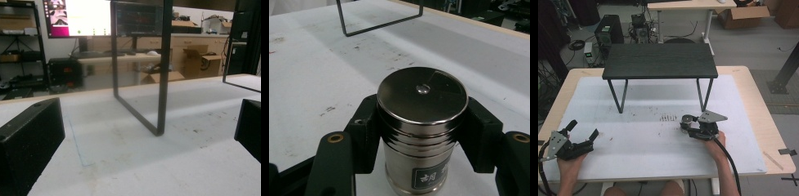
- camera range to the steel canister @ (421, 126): 59mm.
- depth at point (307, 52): 284mm.
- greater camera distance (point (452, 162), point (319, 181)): Point (452, 162).
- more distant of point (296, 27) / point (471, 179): Point (296, 27).
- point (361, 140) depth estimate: 69mm.
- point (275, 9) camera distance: 1402mm.
